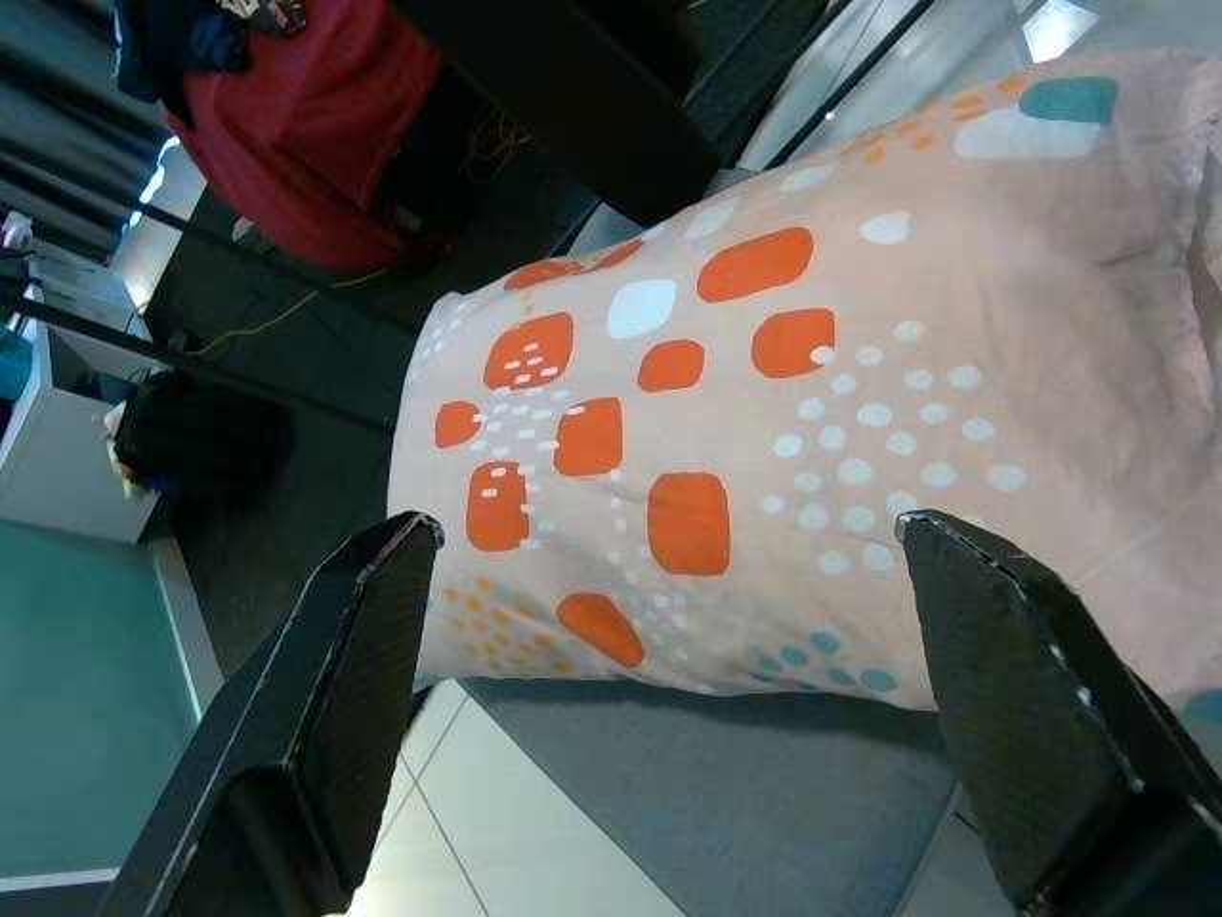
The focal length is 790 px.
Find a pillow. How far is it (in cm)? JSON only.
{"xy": [764, 440], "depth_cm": 45.7}
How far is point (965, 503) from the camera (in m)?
0.384
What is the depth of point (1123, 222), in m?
0.434
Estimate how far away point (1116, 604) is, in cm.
34.4
